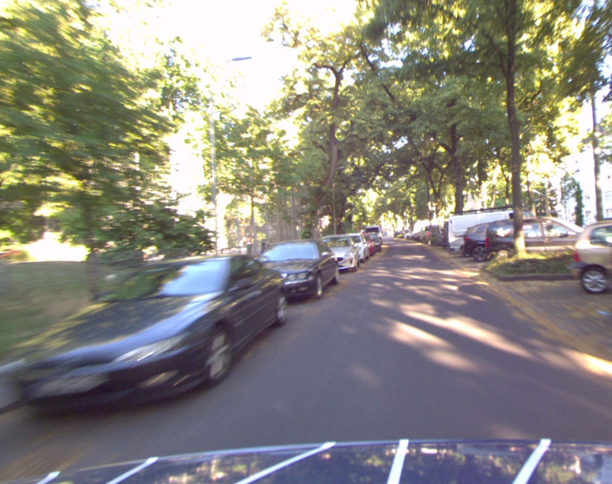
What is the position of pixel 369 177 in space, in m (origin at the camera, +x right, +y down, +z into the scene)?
(6.53, -6.37, 40.93)

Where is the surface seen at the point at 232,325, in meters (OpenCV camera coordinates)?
(-0.78, 0.96, 5.23)

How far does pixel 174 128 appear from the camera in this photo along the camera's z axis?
11.4 meters

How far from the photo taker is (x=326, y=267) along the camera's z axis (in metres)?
11.1

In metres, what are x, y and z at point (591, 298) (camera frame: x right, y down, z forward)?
(5.52, 1.11, 7.09)

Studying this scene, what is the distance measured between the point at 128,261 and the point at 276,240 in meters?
14.0

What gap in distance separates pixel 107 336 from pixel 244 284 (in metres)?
1.99

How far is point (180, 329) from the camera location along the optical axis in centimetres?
469

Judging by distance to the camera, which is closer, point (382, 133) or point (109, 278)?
point (109, 278)

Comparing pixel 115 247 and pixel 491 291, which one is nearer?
pixel 491 291

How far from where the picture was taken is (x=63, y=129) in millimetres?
9675

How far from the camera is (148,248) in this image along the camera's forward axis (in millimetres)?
16563

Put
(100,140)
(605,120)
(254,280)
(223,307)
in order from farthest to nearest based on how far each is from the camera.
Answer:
(605,120), (100,140), (254,280), (223,307)

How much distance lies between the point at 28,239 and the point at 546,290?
1148 inches

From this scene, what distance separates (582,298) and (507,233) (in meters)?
6.04

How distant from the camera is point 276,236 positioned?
30326mm

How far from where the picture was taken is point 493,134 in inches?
759

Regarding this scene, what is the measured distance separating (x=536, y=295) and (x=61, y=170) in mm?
9949

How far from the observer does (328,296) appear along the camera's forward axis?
11.1m

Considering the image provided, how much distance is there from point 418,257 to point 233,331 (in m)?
18.1

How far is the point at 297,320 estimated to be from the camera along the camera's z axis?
8.37m

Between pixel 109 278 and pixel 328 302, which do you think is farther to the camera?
pixel 109 278

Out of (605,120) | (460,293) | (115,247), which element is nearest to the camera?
(460,293)
